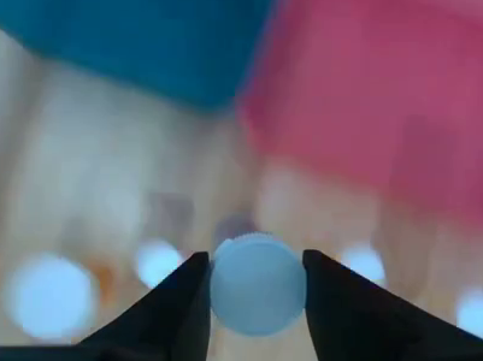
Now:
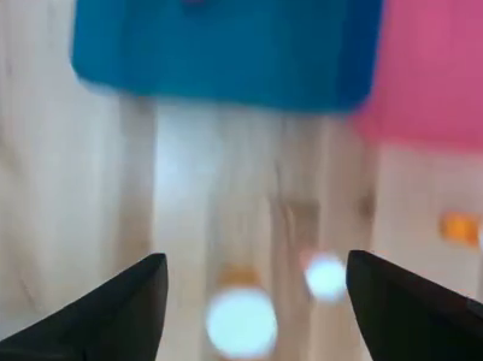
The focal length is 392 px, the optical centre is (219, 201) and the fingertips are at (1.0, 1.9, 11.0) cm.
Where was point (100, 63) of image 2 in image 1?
[0, 3]
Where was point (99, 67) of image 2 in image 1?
out of view
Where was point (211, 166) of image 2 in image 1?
[95, 146]
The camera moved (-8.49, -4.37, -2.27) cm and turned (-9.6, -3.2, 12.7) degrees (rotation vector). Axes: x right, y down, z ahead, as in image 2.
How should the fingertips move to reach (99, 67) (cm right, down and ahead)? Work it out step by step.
Same point in image 1: out of view, so can't triangulate
Estimated depth ~ 25.2 cm
Right of the camera = (x - centre x) * depth / focal length = (99 - 219) * 25.2 / 392 = -7.7 cm
Down from the camera = (y - centre y) * depth / focal length = (67 - 201) * 25.2 / 392 = -8.6 cm
Offset = (right, down, depth) - fingertips = (-7.7, -8.6, 25.2) - (1.0, 1.9, 11.0) = (-8.7, -10.5, 14.2) cm
Is that point where the fingertips would close? no
